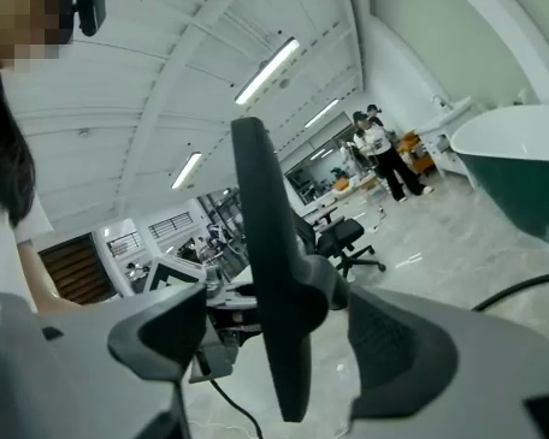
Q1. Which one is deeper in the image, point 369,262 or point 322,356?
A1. point 369,262

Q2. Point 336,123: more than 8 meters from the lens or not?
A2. No

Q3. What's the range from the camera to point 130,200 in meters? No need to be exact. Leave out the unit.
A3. 3.3

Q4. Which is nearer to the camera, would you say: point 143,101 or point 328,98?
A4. point 143,101

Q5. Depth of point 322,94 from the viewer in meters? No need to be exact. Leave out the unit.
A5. 3.7

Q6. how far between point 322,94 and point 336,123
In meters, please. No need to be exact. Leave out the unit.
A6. 0.8

